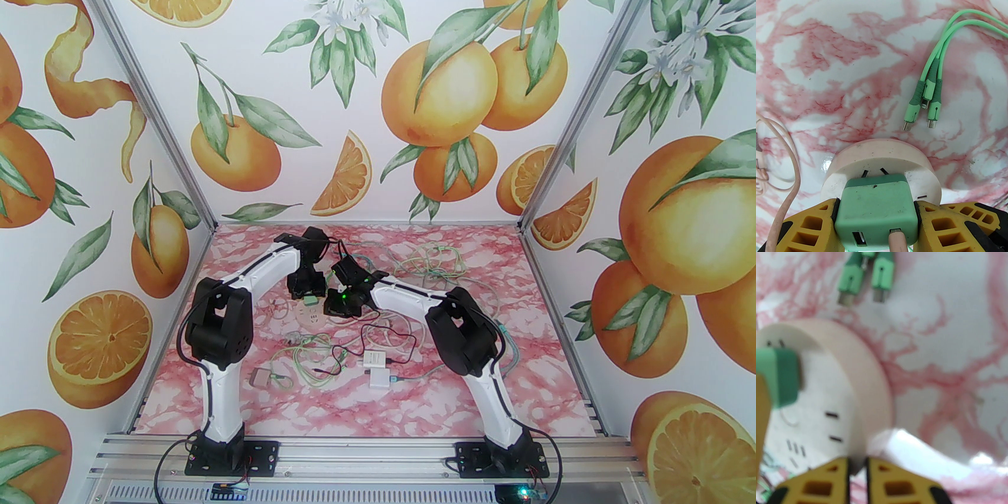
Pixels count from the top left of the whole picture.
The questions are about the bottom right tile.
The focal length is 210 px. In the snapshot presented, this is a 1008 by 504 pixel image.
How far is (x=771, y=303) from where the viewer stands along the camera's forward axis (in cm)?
13.6

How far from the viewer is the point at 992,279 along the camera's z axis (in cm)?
7.1

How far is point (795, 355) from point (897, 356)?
1.87 inches

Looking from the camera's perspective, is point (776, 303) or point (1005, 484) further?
point (776, 303)

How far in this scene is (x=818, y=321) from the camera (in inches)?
3.92

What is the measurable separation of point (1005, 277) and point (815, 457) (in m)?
0.13

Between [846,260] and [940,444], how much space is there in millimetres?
108

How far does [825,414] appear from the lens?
0.09 meters

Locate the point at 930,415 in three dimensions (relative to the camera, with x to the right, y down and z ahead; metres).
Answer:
(0.024, 0.019, 0.100)

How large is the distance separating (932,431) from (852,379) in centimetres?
4.9

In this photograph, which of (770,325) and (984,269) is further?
(770,325)

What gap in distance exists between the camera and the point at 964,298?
7.9cm

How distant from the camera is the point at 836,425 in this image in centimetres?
9.1

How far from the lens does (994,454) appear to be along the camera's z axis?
0.09 m

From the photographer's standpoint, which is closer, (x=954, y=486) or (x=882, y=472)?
(x=882, y=472)

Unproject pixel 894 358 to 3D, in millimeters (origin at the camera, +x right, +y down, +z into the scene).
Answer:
(6, -9, 102)

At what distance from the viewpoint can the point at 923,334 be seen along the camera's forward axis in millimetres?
92
